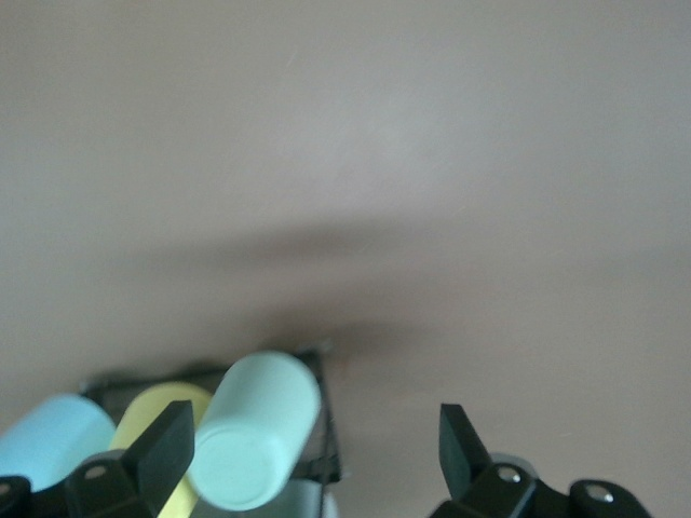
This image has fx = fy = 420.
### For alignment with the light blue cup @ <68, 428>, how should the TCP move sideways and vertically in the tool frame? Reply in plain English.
The offset is 18 cm to the left and 7 cm down.

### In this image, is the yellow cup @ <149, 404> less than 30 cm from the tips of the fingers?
Yes.

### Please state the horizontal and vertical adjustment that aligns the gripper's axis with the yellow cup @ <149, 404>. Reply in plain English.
Aligning the claw with the yellow cup @ <149, 404> in the end effector's frame takes 13 cm to the left and 6 cm down.

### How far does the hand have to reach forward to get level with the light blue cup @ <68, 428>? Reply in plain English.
About 11 cm, forward only.

